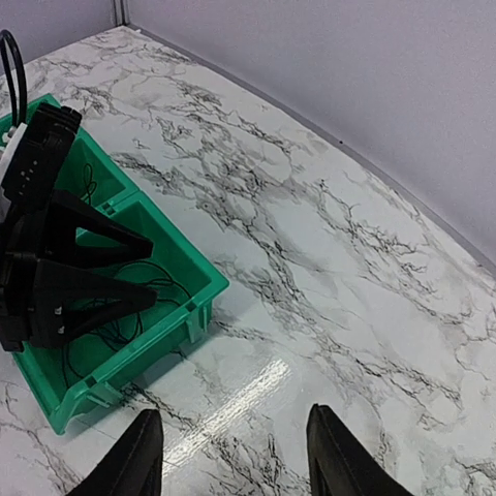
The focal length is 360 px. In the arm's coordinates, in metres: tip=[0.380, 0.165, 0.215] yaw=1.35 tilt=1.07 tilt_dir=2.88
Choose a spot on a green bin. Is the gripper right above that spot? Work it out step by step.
Green bin: at (169, 333)
Spot straight below the gripper: (217, 451)
Gap right in the picture: about -0.038 m
Gap up in the picture: about 0.083 m
Picture right, in the arm's axes = (cos(yaw), sin(yaw)) = (cos(1.35), sin(1.35)) = (0.219, 0.976)
Picture up, in the arm's axes = (-sin(yaw), cos(yaw)) = (-0.976, 0.219)
Move = gap right * picture right + gap up * picture up = -0.038 * (0.219, 0.976) + 0.083 * (-0.976, 0.219) = (-0.089, -0.019) m
Goal = tip + move = (0.380, 0.165) + (-0.089, -0.019) = (0.291, 0.146) m
Length of the move = sqrt((-0.089)^2 + (-0.019)^2) = 0.091 m
Lined up (within 0.02 m)? 0.091 >= 0.02, so no
